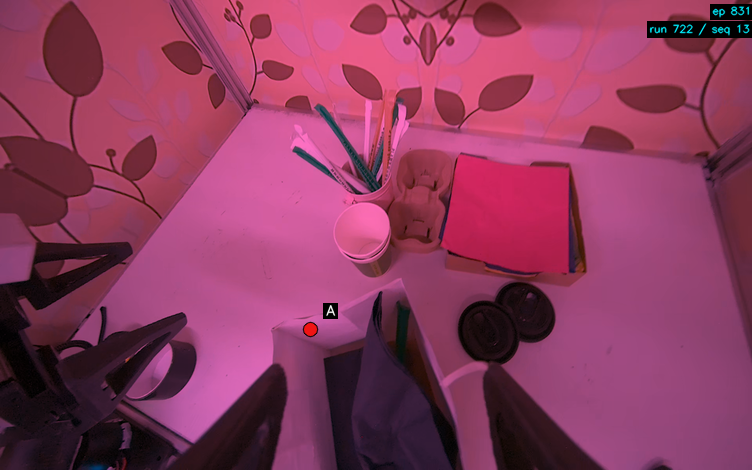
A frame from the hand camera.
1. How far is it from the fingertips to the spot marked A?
About 15.6 centimeters straight-line.
